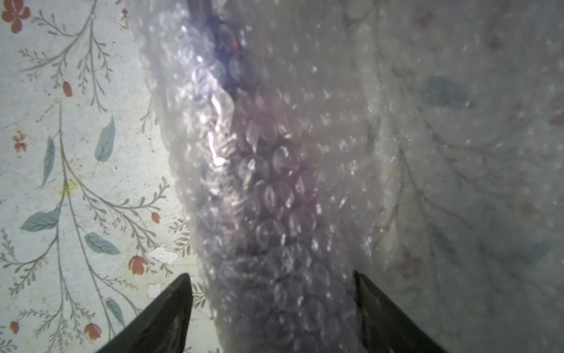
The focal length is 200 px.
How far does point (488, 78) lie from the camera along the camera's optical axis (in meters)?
0.105

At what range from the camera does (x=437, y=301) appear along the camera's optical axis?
118 mm

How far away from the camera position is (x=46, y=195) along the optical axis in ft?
0.404

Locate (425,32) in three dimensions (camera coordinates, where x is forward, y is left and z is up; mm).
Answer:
(104, -80, 69)

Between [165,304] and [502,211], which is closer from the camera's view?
[165,304]

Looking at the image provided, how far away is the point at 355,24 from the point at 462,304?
163mm

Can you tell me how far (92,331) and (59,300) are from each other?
0.094 feet

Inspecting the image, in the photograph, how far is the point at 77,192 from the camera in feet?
0.401

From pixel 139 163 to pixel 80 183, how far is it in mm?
40

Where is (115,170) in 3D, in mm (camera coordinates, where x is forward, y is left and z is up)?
(120, 95, 2)

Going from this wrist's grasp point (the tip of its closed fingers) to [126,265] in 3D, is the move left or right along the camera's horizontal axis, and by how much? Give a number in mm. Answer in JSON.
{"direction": "left", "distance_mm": 94}

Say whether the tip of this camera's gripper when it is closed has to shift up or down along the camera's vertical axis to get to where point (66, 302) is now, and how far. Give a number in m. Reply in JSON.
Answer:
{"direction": "down", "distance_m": 0.029}

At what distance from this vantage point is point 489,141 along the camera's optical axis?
0.108 meters

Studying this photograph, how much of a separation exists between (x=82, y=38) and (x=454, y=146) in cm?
21.7

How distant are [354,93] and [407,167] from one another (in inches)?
1.94

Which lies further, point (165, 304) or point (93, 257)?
point (93, 257)

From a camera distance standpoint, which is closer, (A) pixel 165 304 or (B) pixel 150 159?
(A) pixel 165 304

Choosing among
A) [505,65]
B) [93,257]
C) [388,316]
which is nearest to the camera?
[388,316]

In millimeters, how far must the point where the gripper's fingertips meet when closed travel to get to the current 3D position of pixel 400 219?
80

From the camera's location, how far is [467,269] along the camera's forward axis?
0.116 meters

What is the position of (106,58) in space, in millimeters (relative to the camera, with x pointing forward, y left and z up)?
(113, 96, 62)

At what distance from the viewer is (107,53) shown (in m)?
0.113

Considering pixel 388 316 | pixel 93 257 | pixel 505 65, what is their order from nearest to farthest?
pixel 388 316
pixel 505 65
pixel 93 257

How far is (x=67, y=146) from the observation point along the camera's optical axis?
0.392ft

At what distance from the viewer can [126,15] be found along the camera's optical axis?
0.361ft

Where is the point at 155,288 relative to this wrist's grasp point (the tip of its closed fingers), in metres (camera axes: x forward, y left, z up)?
(0.031, 0.076, -0.017)

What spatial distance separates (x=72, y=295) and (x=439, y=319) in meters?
0.232
